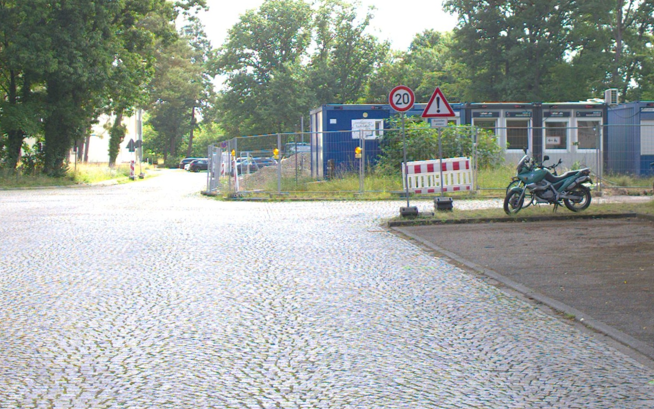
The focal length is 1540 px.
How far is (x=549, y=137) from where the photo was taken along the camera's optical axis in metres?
52.6

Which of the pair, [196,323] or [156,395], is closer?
[156,395]

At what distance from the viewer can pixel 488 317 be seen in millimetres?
15190

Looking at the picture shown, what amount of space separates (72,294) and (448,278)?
5617mm

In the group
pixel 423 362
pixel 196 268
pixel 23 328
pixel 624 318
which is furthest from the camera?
pixel 196 268

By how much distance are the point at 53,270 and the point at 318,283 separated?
351cm

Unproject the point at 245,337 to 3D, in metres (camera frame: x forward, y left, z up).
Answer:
(12.91, 0.69, -1.10)

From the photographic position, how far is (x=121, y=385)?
1012 centimetres

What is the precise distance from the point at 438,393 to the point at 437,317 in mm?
4822

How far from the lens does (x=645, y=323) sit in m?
14.5

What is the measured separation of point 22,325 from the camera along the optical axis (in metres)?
13.4

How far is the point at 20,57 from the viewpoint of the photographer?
79.1 meters

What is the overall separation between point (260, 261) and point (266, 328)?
849 cm

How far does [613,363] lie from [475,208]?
24.9 metres

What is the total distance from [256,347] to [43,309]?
3387mm

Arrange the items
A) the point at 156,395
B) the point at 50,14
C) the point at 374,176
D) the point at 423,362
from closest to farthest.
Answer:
the point at 156,395
the point at 423,362
the point at 374,176
the point at 50,14

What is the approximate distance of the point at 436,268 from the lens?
21611 millimetres

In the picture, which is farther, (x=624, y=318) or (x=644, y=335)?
(x=624, y=318)

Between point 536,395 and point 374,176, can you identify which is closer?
point 536,395

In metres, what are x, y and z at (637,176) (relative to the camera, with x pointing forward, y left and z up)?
(51.06, -10.27, 0.92)

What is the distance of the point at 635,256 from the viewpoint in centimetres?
2272

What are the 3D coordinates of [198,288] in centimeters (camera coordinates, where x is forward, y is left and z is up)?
(1747, 146, -95)

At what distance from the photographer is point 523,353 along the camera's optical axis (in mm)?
12500
